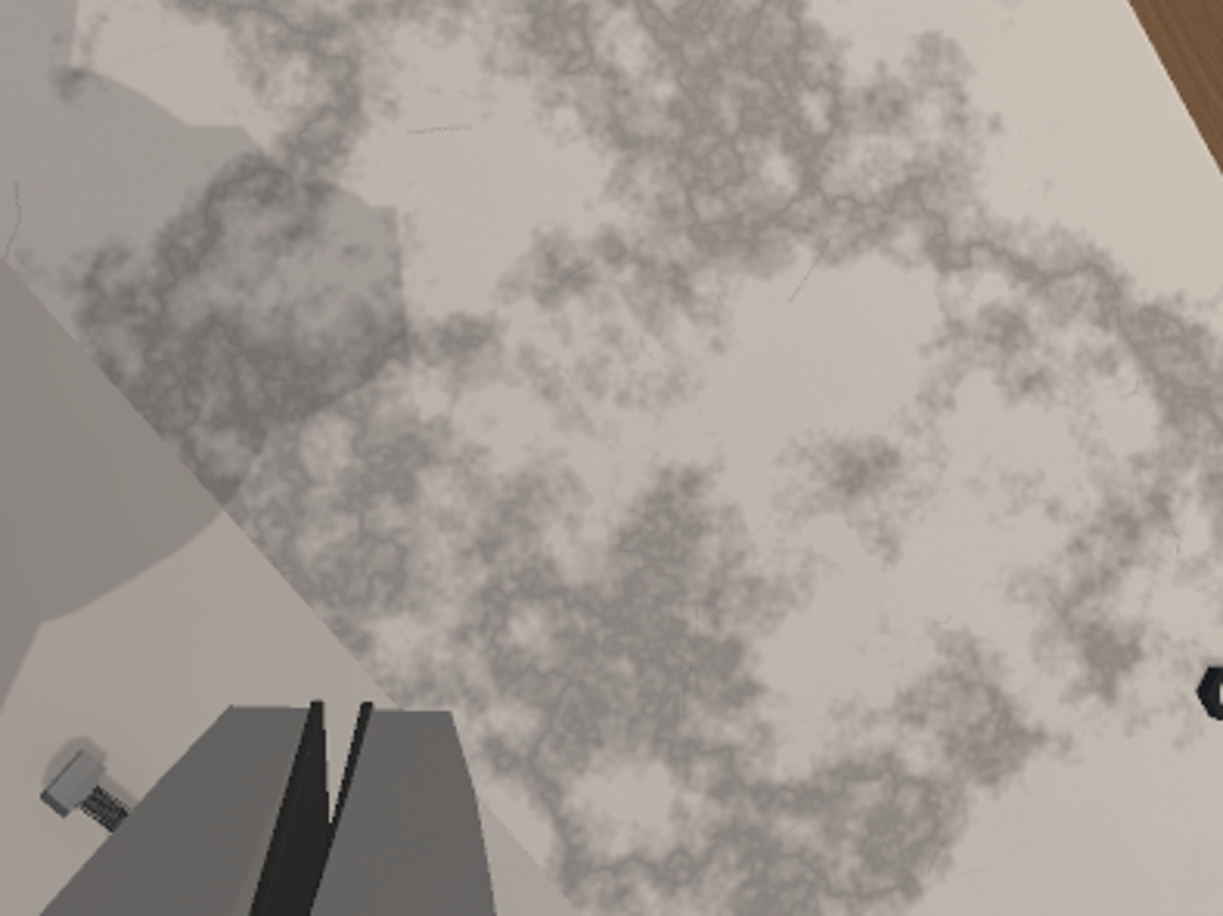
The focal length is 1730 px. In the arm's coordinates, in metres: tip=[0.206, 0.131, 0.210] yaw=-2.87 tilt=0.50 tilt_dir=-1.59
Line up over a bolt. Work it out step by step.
Bolt: pixel (85, 793)
Where the gripper would land: (347, 589)
Offset right in the picture ≈ -0.043 m
Offset up in the picture ≈ -0.034 m
Picture right, in the arm's axes = (cos(yaw), sin(yaw)) = (cos(-2.87), sin(-2.87)) = (-0.963, -0.268)
Picture up, in the arm's axes = (-sin(yaw), cos(yaw)) = (0.268, -0.963)
Move = offset right × picture right + offset up × picture up = -0.043 × (-0.963, -0.268) + (-0.034) × (0.268, -0.963) = (0.032, 0.044) m
Target = tip + move = (0.206, 0.131) + (0.032, 0.044) = (0.238, 0.175) m
Distance to move = √(0.032² + 0.044²) = 0.054 m
Lined up to begin with (within 0.02 m)? 0.054 ≥ 0.02, so no
